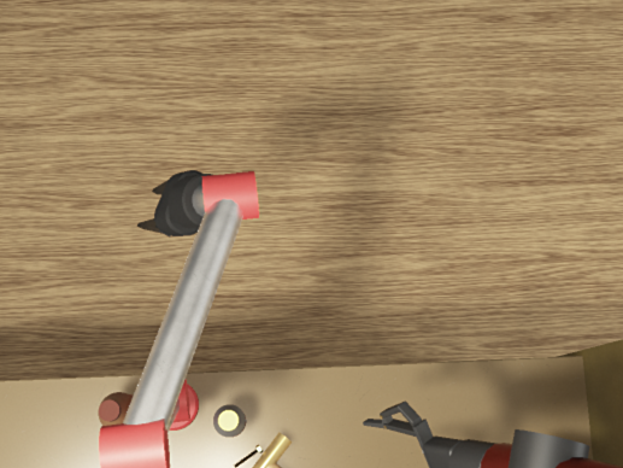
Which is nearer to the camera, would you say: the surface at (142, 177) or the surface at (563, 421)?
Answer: The surface at (563, 421)
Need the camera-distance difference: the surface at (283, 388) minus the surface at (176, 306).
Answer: ~0.50 m
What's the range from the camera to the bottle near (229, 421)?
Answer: ~1.50 m
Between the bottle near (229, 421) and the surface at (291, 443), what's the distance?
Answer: ~0.16 m
